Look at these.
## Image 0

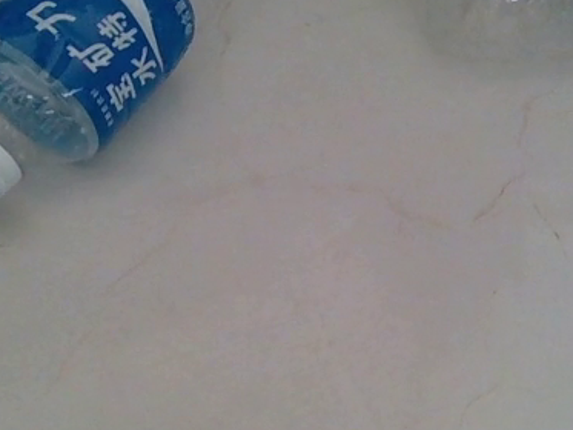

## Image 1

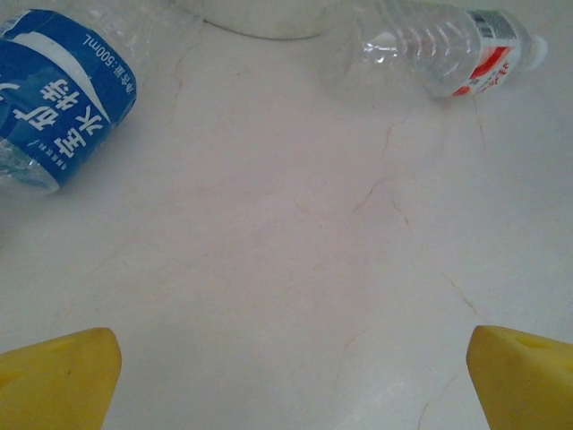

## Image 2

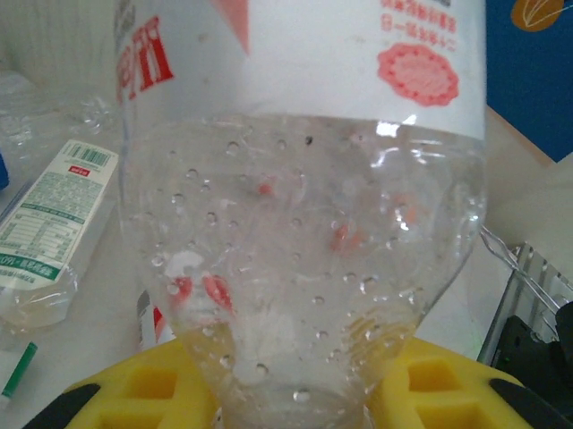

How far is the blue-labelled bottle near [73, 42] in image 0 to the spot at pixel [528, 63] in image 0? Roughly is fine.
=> Roughly 0.25 m
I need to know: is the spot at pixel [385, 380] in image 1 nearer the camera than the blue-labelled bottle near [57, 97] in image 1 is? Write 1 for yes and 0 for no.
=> 0
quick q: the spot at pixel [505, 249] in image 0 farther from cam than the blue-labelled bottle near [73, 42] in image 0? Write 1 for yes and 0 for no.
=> 1
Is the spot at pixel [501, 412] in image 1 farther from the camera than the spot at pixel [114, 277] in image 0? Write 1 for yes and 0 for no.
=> 0
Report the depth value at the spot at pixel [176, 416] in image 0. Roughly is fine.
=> Roughly 0.22 m
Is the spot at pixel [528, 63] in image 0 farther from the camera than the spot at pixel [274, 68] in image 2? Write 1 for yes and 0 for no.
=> 1
